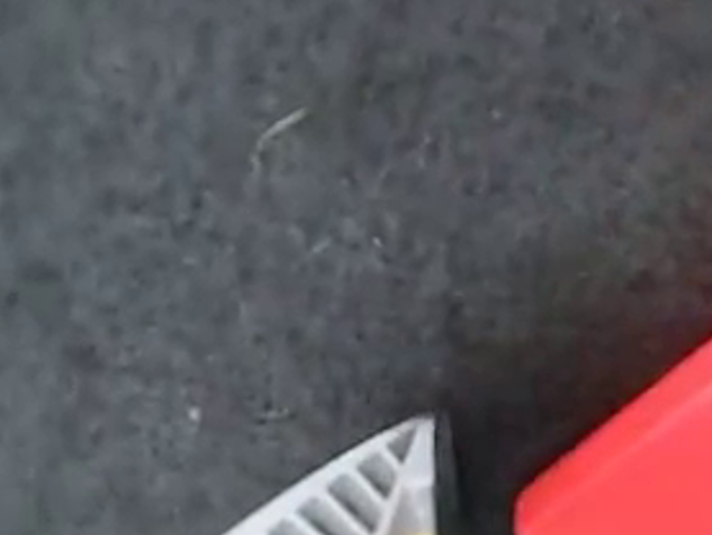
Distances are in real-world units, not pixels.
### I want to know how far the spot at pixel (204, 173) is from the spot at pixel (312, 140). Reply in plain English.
roughly 1.1 centimeters

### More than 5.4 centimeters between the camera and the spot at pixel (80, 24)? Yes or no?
yes

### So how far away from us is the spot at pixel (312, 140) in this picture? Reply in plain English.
Roughly 11.1 centimeters from the viewpoint.

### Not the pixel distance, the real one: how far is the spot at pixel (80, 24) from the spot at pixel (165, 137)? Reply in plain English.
It's about 1.2 centimeters.

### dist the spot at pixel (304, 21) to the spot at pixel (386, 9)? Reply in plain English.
Somewhere around 0.8 centimeters.

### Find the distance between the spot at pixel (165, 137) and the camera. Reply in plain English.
Maybe 11.2 centimeters.

